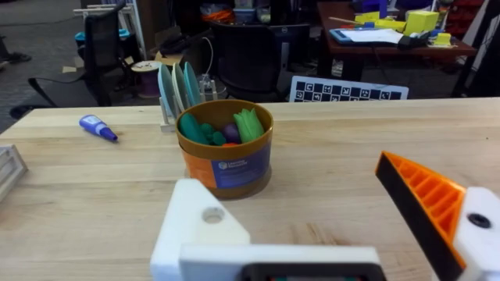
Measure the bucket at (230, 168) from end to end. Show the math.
Physical span ≈ 15.8 cm
Endpoints: (224, 100), (224, 198)
Span in pixels = 198 - 100 = 98 px
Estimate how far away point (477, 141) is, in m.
0.518
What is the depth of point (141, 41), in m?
2.936
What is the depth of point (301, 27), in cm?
302.5
